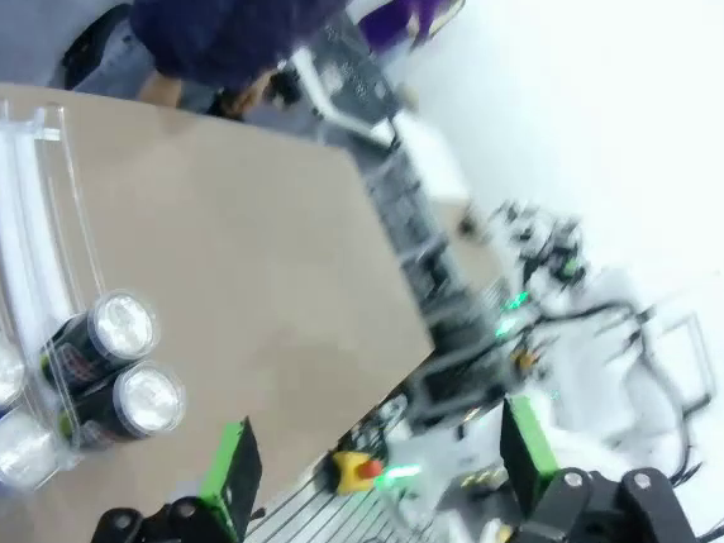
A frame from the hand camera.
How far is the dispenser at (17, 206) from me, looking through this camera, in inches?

15.0

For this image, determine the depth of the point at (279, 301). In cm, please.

72.8

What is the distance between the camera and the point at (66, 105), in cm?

48.7

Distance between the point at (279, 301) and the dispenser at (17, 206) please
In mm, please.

430

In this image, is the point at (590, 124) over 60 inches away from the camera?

Yes

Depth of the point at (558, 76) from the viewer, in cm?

349.3

